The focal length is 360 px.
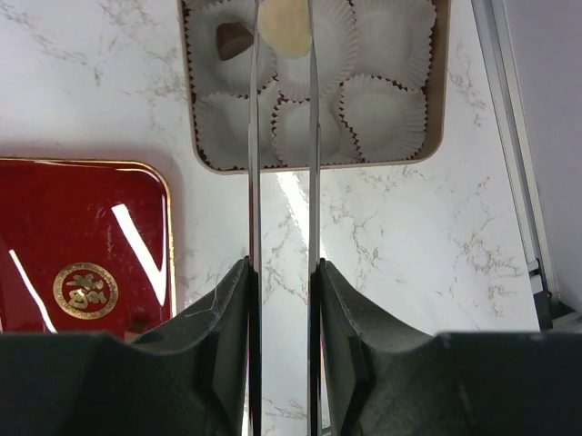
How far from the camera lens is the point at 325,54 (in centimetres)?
27.8

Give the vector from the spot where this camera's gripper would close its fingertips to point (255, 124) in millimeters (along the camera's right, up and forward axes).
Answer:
(-25, 95, 133)

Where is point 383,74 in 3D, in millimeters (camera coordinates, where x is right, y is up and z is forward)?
(75, 115, 283)

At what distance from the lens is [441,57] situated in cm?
25.7

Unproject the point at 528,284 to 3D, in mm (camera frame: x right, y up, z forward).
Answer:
(251, -69, 369)

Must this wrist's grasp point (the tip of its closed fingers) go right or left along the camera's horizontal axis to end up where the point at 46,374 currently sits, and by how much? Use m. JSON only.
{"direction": "left", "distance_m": 0.020}

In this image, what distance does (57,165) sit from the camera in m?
0.283

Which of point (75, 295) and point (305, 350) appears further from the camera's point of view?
point (305, 350)

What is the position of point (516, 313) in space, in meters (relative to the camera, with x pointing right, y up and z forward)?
(0.243, -0.102, 0.376)

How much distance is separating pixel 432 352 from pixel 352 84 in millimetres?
273

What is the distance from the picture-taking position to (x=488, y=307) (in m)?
0.371

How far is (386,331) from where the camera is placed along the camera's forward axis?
0.251 feet

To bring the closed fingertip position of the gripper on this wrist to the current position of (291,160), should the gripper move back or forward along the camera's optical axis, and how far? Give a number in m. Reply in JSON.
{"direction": "forward", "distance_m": 0.133}

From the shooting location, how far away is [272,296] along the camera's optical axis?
34.1cm

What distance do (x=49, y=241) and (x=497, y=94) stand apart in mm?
435

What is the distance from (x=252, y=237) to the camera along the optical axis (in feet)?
1.054

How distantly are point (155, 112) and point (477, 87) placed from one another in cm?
28.1

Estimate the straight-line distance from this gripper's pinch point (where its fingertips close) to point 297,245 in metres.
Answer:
0.183

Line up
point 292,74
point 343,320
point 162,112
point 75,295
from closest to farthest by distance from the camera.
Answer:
1. point 343,320
2. point 292,74
3. point 162,112
4. point 75,295

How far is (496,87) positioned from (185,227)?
325mm

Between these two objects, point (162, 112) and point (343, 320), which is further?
point (162, 112)

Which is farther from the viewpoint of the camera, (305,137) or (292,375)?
(292,375)

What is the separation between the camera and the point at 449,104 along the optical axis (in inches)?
12.43

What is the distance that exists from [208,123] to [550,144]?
336mm

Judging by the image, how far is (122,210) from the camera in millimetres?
306

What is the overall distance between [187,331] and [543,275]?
472mm

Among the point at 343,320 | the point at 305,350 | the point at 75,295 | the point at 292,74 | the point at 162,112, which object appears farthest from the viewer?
the point at 305,350
